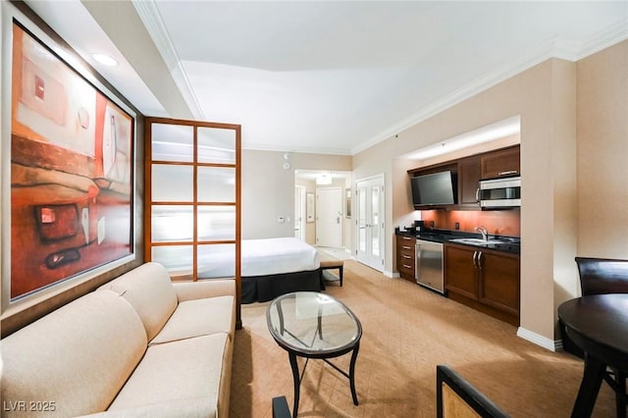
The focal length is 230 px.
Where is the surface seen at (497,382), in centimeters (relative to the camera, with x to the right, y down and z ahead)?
(142, 134, 178)

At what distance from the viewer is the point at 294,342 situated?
161cm

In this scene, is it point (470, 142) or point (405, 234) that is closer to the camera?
point (470, 142)

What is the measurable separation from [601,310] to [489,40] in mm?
2248

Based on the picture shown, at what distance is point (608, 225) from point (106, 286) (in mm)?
4027

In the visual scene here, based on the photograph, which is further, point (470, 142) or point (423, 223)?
point (423, 223)

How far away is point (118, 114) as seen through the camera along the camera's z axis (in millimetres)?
1754

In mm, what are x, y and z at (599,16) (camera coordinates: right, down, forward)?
(2271, -1536, 1834)

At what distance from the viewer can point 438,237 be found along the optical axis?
12.2 feet

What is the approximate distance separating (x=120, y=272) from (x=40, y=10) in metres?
1.64

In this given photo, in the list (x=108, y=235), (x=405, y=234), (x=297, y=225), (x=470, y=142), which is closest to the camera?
(x=108, y=235)

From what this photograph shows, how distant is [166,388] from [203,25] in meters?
2.52

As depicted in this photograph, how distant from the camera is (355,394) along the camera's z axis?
1.59 metres

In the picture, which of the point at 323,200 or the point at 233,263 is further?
the point at 323,200

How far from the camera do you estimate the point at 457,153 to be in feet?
13.2

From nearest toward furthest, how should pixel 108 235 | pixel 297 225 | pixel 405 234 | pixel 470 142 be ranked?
pixel 108 235 → pixel 470 142 → pixel 405 234 → pixel 297 225

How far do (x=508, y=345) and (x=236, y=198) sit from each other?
124 inches

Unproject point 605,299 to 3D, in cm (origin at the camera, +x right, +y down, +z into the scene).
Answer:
(183, 57, 145)

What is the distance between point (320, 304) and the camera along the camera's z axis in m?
2.35

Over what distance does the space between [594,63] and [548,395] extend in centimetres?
286

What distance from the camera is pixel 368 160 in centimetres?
529

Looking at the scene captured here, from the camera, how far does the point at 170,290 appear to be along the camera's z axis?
2.04 m

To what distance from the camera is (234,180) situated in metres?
2.65
